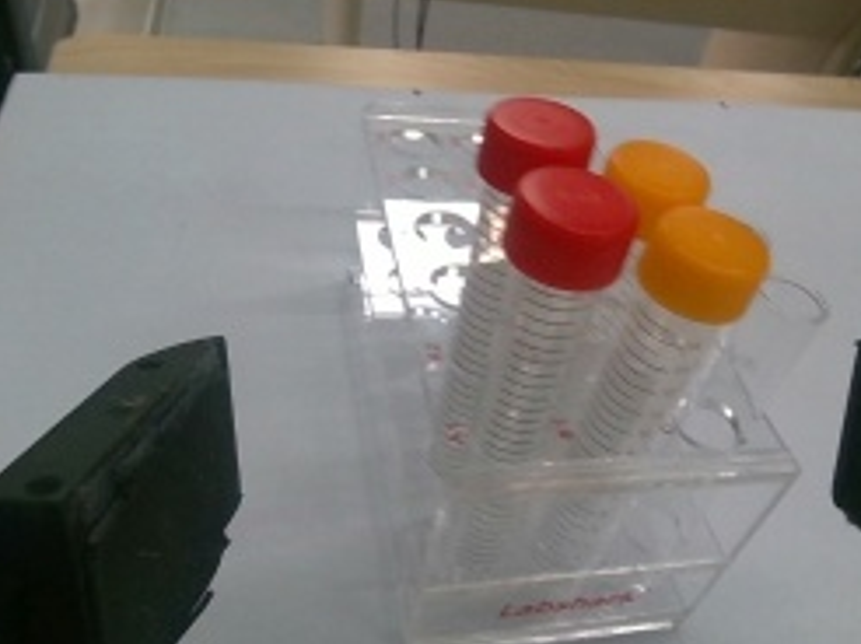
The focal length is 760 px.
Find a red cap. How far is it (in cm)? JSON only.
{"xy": [568, 232], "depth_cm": 11.5}
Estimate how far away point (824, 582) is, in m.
0.23
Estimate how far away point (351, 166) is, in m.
0.36
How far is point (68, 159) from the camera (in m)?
0.33
